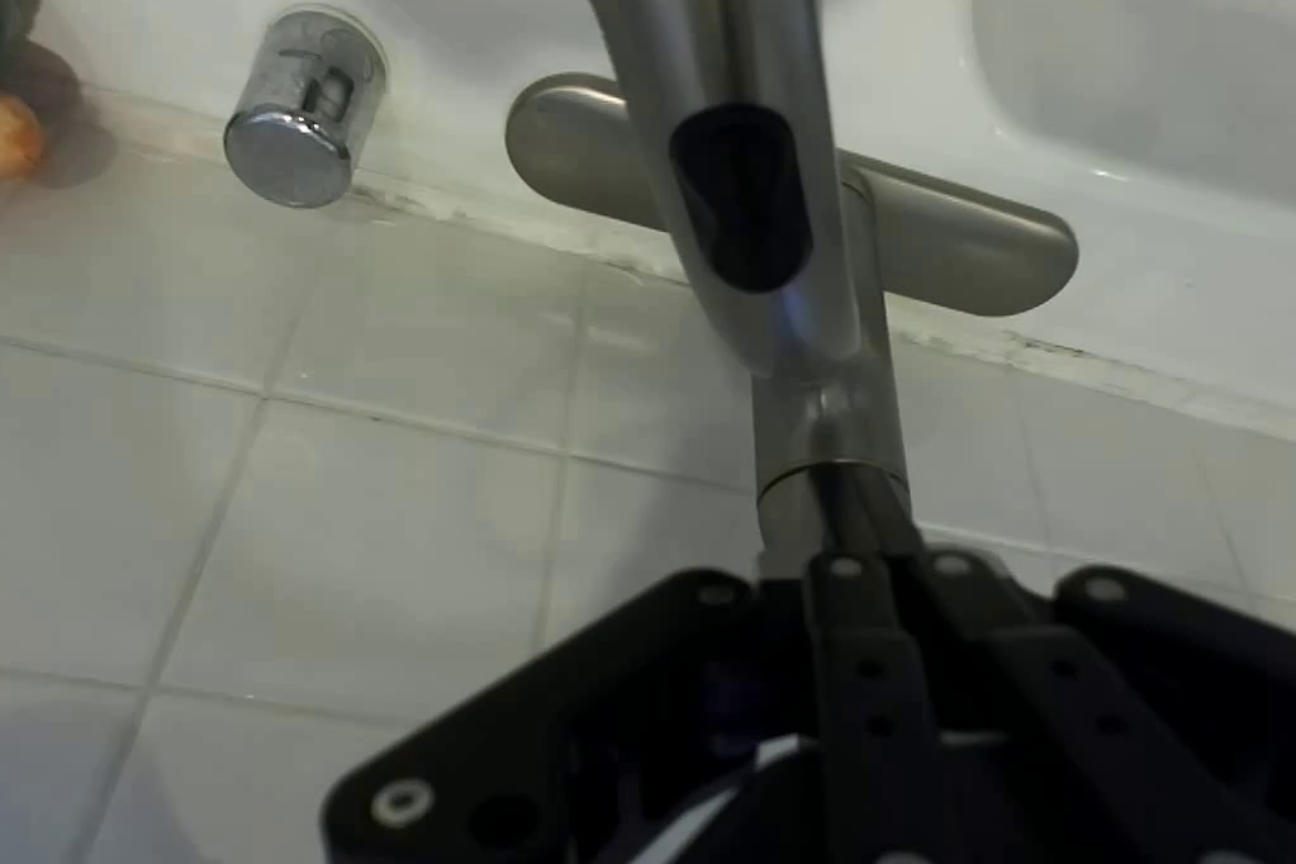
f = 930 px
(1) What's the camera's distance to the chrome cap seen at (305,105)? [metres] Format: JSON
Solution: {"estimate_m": 0.304}
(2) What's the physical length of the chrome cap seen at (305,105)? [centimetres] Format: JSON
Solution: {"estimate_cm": 7.5}
